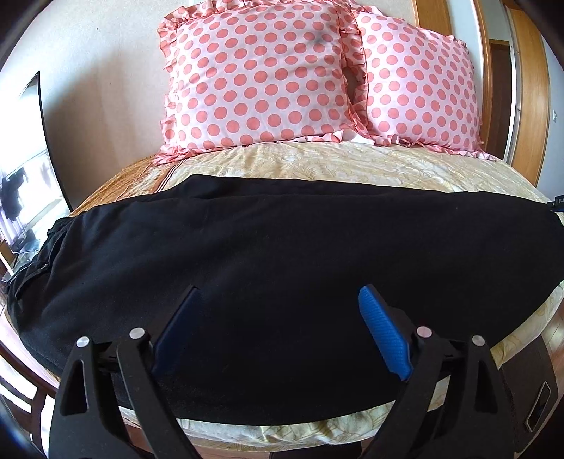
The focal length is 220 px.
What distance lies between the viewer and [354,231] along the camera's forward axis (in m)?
0.173

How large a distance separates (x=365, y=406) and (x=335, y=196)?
17.7 cm

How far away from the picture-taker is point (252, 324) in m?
0.116

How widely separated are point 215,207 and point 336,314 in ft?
0.469

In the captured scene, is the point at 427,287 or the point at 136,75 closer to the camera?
the point at 427,287

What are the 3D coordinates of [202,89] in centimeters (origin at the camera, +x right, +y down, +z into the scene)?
(-17.4, -31.0, 38.0)

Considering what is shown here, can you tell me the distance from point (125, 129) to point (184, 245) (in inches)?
25.30

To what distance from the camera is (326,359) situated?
98mm

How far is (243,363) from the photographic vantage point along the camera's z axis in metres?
0.098

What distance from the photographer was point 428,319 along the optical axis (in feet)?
0.348

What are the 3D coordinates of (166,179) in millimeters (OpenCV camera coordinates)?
(-206, -92, 342)

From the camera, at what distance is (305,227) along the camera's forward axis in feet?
0.589

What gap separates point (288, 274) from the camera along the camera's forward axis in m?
0.146

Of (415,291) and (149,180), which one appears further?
(149,180)

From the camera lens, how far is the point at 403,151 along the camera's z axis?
14.55 inches

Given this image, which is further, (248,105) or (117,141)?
(117,141)

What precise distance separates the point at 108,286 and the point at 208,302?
9.3 cm

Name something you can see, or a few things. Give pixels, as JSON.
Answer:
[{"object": "dark screen", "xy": [39, 141]}, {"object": "waistband", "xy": [46, 254]}]
